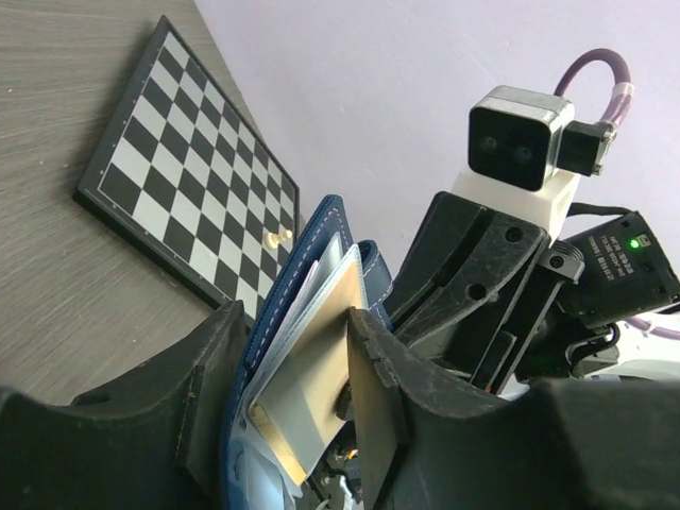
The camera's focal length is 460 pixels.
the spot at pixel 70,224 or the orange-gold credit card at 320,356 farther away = spot at pixel 70,224
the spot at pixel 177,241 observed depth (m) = 0.412
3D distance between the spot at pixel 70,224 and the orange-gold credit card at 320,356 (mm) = 279
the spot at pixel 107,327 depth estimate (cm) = 33.3
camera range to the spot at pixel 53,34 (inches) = 15.0
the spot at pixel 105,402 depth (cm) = 6.8
